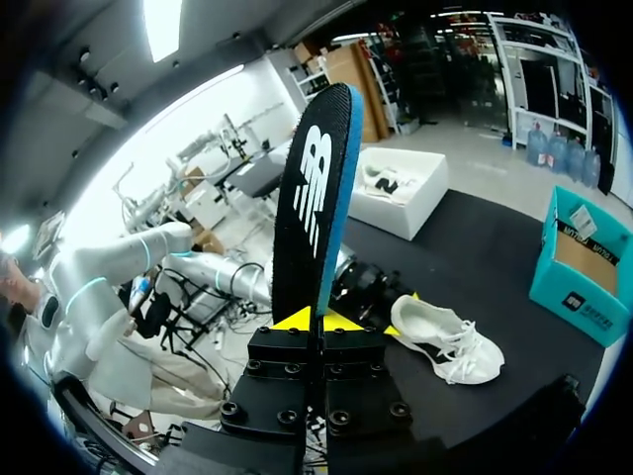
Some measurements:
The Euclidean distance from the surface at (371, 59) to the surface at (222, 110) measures ten feet.
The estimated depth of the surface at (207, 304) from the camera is six feet.
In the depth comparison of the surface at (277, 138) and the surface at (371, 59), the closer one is the surface at (371, 59).
